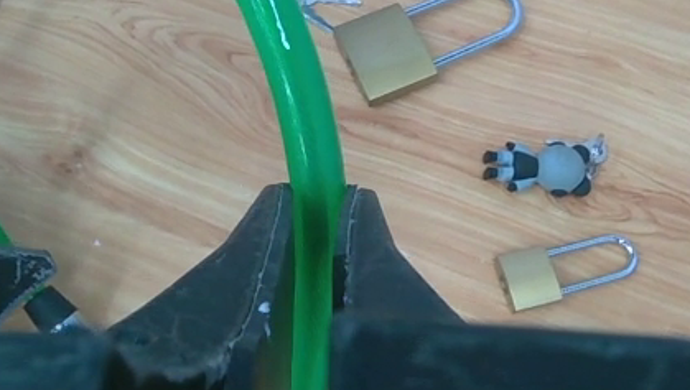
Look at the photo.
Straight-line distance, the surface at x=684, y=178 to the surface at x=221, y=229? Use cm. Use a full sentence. A straight line from the surface at x=684, y=178 to the surface at x=221, y=229 would be 26 cm long.
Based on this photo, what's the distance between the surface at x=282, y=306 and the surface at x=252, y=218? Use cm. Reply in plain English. Straight-line distance, the surface at x=282, y=306 to the surface at x=252, y=218: 3 cm.
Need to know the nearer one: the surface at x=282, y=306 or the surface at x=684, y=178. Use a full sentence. The nearer to the camera, of the surface at x=282, y=306 and the surface at x=684, y=178, is the surface at x=282, y=306.
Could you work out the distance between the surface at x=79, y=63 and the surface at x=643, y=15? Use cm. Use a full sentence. The segment joining the surface at x=79, y=63 and the surface at x=643, y=15 has a length of 36 cm.
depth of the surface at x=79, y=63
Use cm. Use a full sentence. The camera's distance to the surface at x=79, y=63 comes out to 44 cm.
